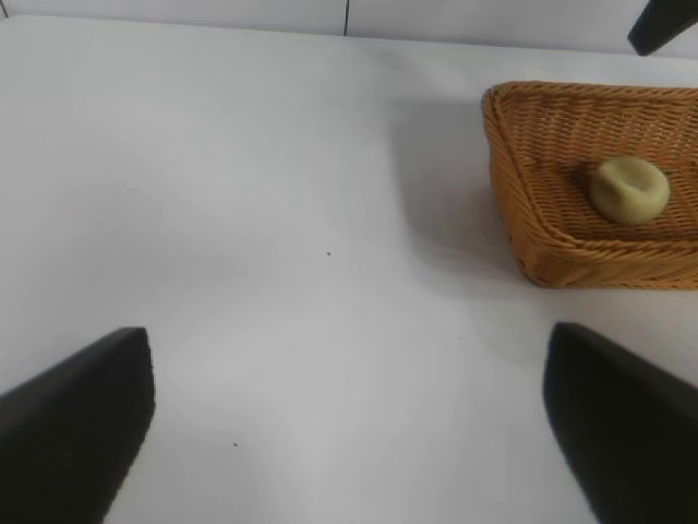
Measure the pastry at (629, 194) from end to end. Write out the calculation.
Physical span ≈ 6.2 cm
Opposite edges: (629, 156), (629, 225)
Span in the image = 225 - 156 = 69 px
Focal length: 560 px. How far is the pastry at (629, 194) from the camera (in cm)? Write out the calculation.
Depth = focal length · physical span / span in the image = 560 · 6.2 / 69 = 50.3 cm
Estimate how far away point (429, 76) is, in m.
0.632
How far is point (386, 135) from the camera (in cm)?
55.9
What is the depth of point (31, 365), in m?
0.367
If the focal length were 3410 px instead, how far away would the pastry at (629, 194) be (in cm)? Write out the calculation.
Depth = focal length · physical span / span in the image = 3410 · 6.2 / 69 = 306.4 cm
